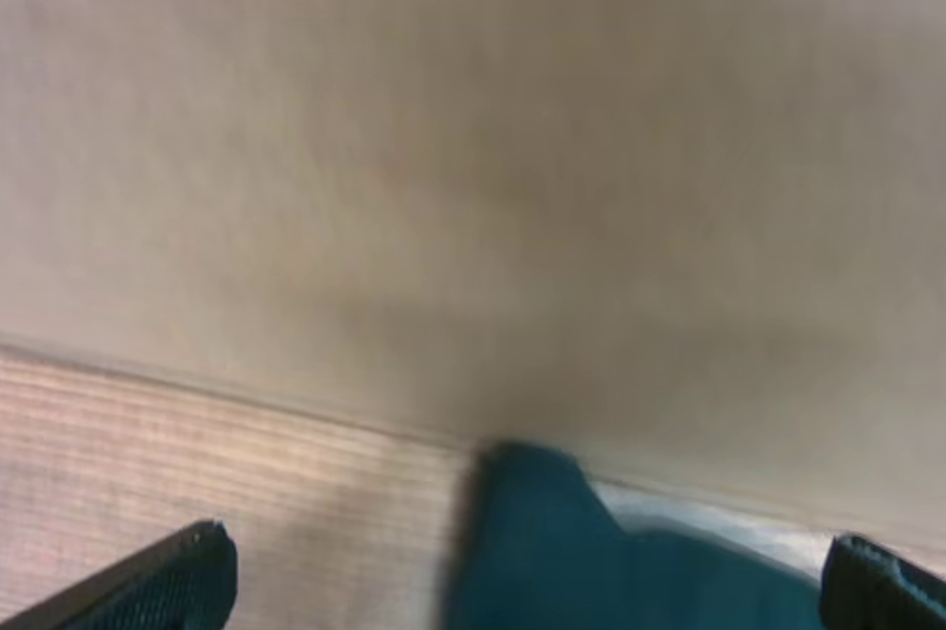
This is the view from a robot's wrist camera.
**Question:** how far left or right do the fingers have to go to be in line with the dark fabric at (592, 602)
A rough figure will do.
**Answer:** Right 2 centimetres.

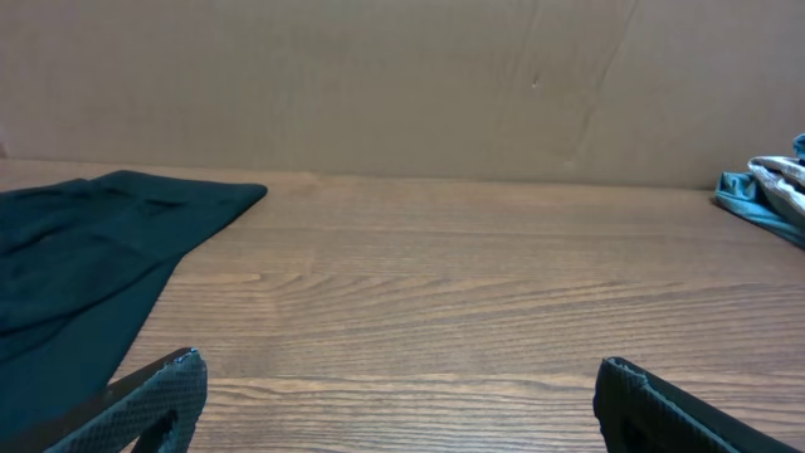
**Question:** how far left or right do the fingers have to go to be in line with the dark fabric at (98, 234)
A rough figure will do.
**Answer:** Left 30 centimetres.

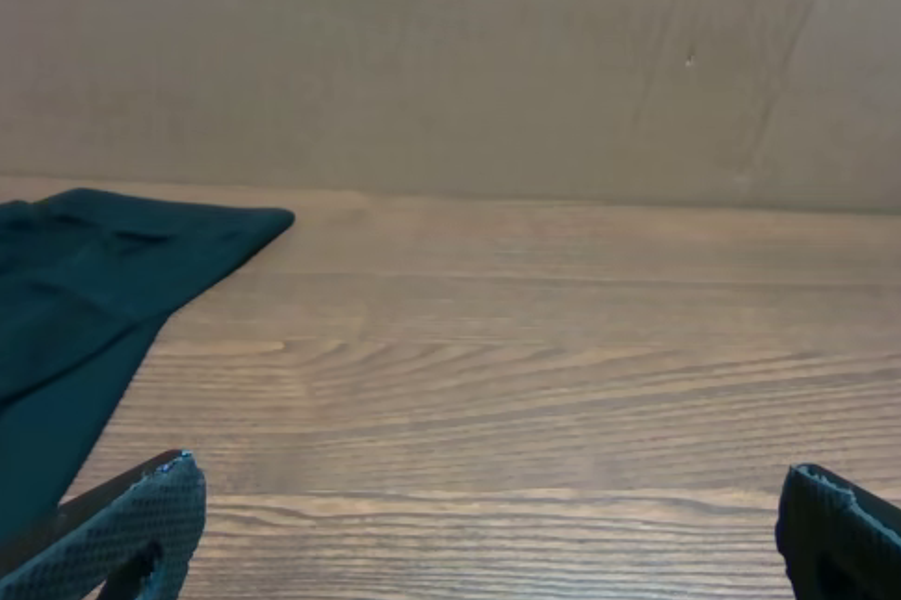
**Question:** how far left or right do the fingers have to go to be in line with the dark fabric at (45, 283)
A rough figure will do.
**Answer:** Left 30 centimetres.

